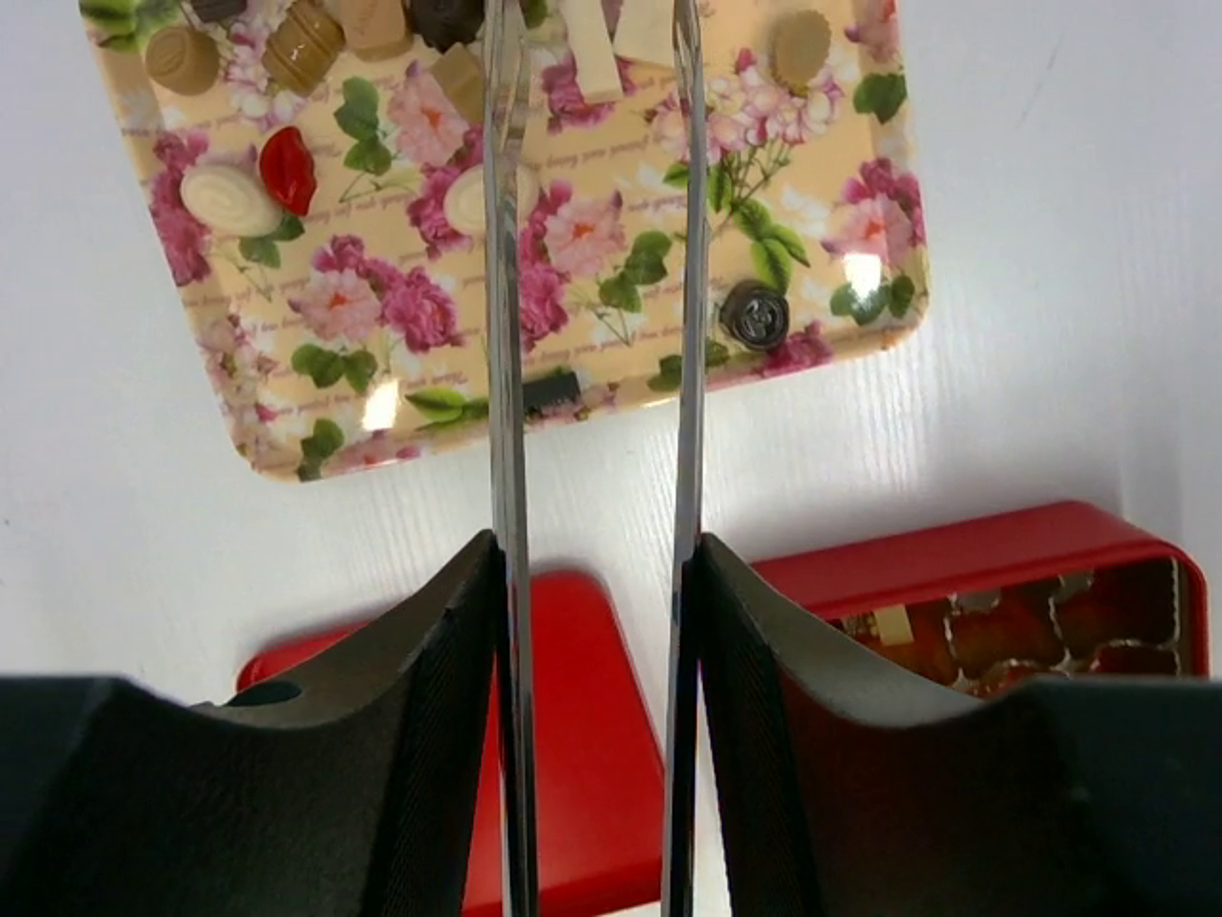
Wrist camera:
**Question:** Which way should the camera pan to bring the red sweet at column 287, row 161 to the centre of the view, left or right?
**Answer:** left

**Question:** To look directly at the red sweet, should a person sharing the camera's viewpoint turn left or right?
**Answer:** left

